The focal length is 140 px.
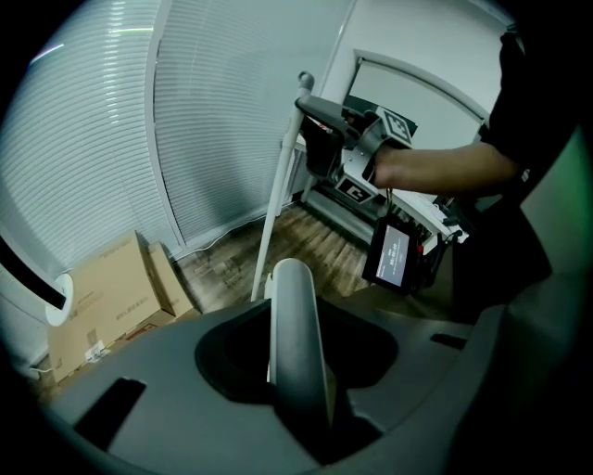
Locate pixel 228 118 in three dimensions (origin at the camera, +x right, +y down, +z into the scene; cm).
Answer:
(-33.9, -60.0, 55.4)

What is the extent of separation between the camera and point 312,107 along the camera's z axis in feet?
0.511

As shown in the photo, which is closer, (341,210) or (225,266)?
(225,266)

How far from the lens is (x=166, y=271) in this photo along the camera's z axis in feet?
1.640

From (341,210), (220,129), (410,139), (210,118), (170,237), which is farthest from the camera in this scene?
(341,210)

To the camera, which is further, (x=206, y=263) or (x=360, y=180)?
(x=206, y=263)

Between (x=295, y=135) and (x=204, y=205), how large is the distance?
819mm

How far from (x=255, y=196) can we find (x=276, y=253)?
0.510 m

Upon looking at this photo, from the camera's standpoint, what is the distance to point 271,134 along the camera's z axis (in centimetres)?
83.8

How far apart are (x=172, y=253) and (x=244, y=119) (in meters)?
0.927

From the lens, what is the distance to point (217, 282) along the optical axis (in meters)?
0.782

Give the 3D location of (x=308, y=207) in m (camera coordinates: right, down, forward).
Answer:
(0.163, -0.330, 1.638)

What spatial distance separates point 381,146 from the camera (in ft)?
0.519

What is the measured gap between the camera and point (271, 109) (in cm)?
69.9

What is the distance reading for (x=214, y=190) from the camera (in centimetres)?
78.0

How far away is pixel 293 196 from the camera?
157.8cm

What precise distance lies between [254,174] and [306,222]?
704 mm
